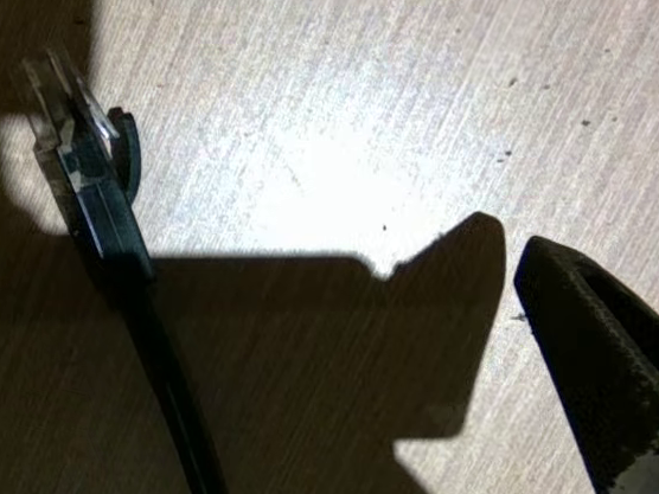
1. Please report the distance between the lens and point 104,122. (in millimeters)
119 millimeters
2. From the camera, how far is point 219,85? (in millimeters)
125 millimeters
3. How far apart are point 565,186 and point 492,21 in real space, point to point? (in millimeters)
30 millimeters
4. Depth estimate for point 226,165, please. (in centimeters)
12.8 centimeters
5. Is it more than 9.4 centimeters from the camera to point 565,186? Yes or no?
Yes
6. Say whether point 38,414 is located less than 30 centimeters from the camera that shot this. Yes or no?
Yes
